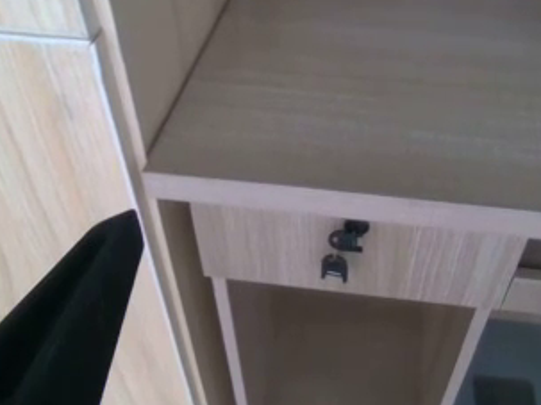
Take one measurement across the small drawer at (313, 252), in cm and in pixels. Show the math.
Actual size ≈ 26.3 cm
Edges: (199, 240), (509, 273)
Size in the image = √((509 − 199)² + (273 − 240)²) = 312 px
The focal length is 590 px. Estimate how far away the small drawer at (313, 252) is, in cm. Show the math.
Distance = focal length × actual size ÷ size in the image = 590 × 26.3 ÷ 312 = 49.7 cm
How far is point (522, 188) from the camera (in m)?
0.436
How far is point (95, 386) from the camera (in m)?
0.105
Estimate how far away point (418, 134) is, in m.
0.475
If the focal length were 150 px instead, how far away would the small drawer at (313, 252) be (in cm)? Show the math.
Distance = focal length × actual size ÷ size in the image = 150 × 26.3 ÷ 312 = 12.6 cm
